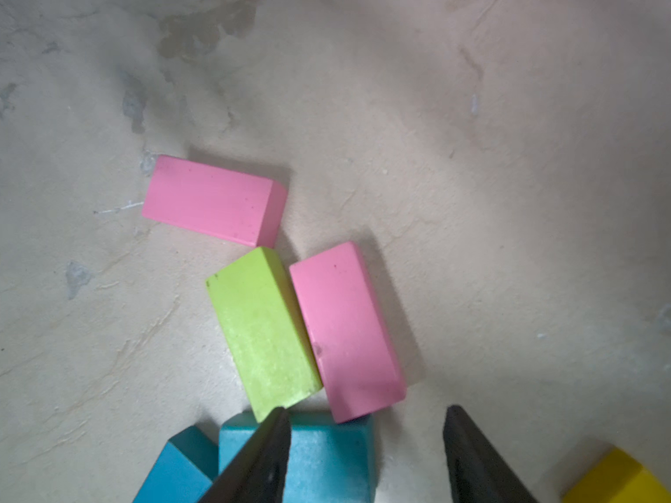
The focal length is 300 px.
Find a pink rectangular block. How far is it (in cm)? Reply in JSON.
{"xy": [361, 374], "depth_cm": 11.3}
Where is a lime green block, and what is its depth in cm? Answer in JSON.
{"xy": [250, 288], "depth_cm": 12.4}
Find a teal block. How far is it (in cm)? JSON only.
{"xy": [332, 476], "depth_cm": 11.2}
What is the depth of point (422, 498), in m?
0.118
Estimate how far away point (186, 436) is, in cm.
12.9
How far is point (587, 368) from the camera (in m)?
0.114
